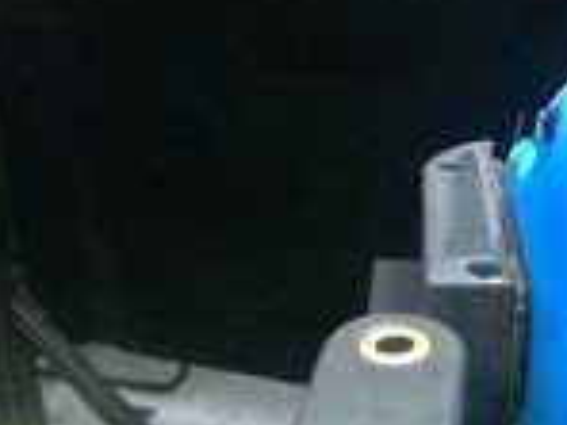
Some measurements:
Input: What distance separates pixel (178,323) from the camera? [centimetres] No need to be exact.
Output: 164 cm.
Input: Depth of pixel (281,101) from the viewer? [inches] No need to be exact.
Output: 55 in.
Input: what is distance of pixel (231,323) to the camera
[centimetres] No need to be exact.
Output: 160 cm.
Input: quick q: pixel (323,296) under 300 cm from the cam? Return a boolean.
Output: True
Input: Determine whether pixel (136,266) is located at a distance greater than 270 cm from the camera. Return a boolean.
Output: False
